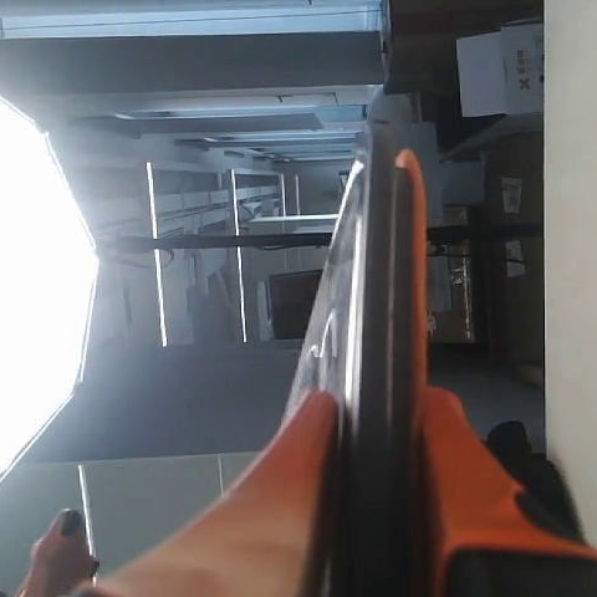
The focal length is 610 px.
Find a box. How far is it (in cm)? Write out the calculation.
Location: (500, 62)
Edges: (499, 31), (503, 113)
Size in pixels = sqrt((503 - 499)**2 + (113 - 31)**2) = 82 px
True size ~ 19.4 cm
Depth = focal length * true size / size in pixels = 610 * 19.4 / 82 = 144.3 cm
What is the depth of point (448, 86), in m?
2.053
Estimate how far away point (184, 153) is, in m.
4.238
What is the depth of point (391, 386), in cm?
9.5
